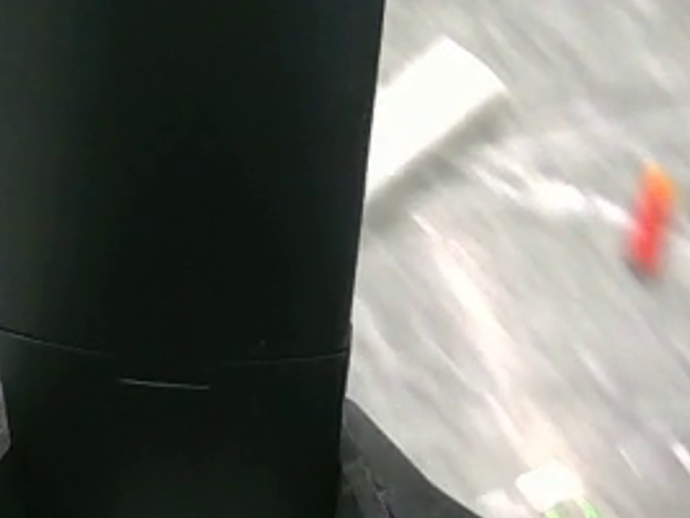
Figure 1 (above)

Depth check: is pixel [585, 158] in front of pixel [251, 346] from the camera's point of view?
no
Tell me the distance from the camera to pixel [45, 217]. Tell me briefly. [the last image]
Its depth is about 3.8 in.
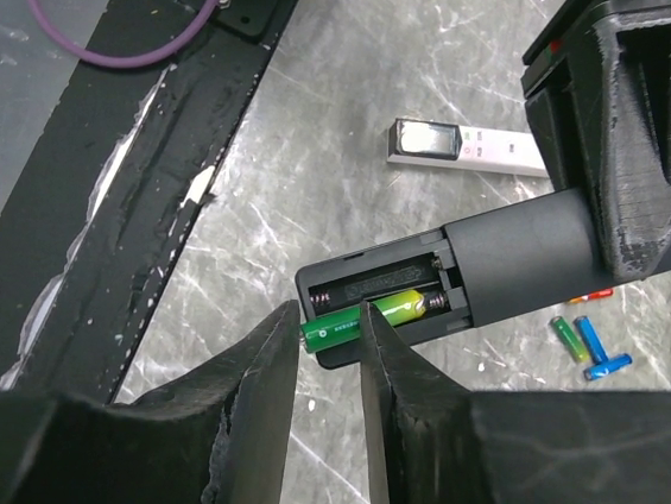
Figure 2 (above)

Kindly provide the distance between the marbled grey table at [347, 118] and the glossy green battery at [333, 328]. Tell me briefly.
About 10.2 in, straight-line.
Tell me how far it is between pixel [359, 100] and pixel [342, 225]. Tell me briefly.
About 4.1 in.
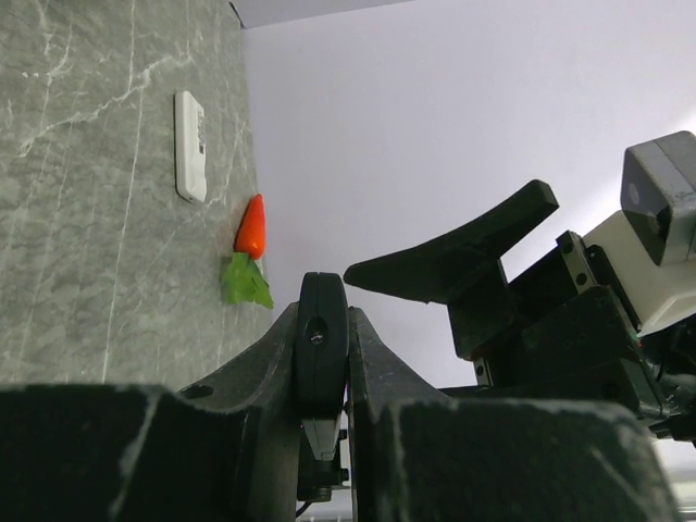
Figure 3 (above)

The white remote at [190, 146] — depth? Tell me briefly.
About 19.7 in from the camera.
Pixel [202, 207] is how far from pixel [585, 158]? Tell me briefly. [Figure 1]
It's about 15.0 in.
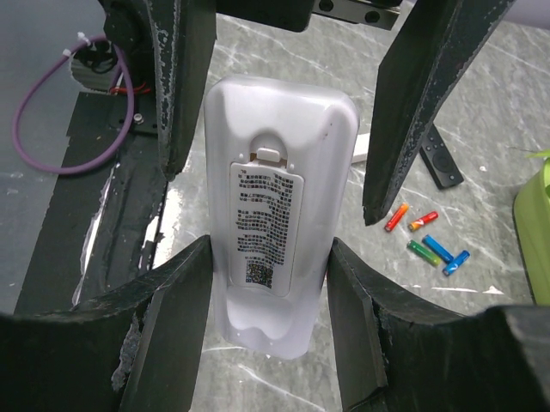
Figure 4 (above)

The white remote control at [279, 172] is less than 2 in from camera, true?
no
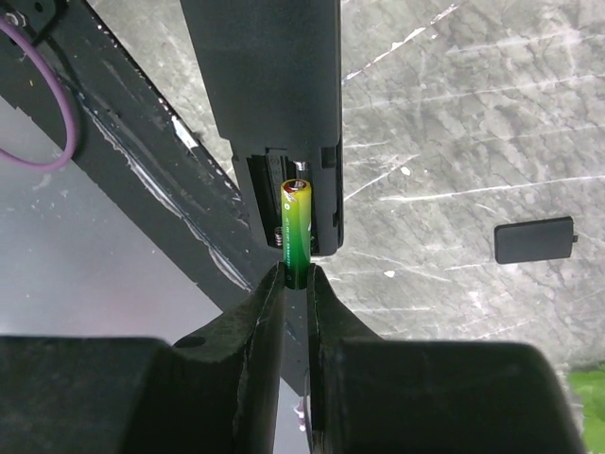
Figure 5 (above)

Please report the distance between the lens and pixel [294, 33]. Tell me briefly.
Looks like 3.4 in.
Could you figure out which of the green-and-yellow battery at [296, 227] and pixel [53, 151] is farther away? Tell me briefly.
It's pixel [53, 151].
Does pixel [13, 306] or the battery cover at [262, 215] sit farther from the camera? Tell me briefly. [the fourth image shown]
Pixel [13, 306] is further.
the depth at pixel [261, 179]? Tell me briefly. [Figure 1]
Depth: 3.8 in.
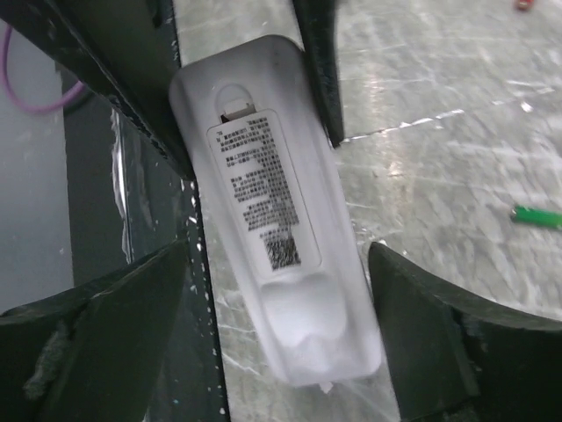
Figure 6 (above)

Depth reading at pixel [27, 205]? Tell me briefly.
The camera is 12.2 in from pixel [27, 205].
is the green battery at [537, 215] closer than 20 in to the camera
yes
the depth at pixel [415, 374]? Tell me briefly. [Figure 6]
3.7 in from the camera.
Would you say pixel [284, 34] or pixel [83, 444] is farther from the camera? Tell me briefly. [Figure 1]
Pixel [83, 444] is deeper.
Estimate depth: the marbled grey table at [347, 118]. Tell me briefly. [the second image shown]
14.8 in from the camera.
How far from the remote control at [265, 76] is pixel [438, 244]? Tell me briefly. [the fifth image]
Looks like 10.5 in.
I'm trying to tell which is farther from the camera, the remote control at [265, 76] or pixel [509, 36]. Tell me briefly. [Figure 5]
Farther: pixel [509, 36]
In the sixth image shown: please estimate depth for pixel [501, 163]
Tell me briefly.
9.5 in, roughly.
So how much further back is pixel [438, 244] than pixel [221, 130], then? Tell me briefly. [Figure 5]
Just about 8.4 in.
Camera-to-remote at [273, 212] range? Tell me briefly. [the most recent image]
Looks like 4.6 in.
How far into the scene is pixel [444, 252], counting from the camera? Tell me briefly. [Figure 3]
Roughly 9.3 in.
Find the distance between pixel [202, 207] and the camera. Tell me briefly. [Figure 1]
It's about 3.8 in away.
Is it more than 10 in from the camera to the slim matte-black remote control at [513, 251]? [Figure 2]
no
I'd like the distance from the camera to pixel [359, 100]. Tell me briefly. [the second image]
That's 15.0 in.
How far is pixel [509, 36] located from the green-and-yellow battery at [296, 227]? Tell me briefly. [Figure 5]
~8.2 in
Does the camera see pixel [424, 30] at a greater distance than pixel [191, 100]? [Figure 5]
no
